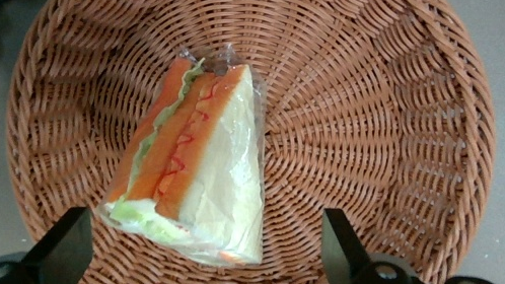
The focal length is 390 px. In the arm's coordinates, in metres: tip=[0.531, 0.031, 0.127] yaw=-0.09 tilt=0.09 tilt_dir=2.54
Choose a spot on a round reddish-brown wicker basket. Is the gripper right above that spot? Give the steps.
Round reddish-brown wicker basket: pixel (379, 119)
Going straight down, the gripper lands at: (215, 198)
Offset right in the image ≈ 0.098 m
Offset up in the image ≈ 0.019 m
Image right, in the arm's axes = (cos(yaw), sin(yaw)) = (cos(-0.09), sin(-0.09)) = (0.996, -0.090)
Image up, in the arm's axes = (-sin(yaw), cos(yaw)) = (0.090, 0.996)
Move = offset right × image right + offset up × image up = 0.098 × (0.996, -0.090) + 0.019 × (0.090, 0.996) = (0.099, 0.010) m
Goal = tip + move = (0.531, 0.031) + (0.099, 0.010) = (0.630, 0.041) m
Distance to move = √(0.099² + 0.010²) = 0.100 m
Lined up (within 0.02 m)? 0.100 ≥ 0.02, so no
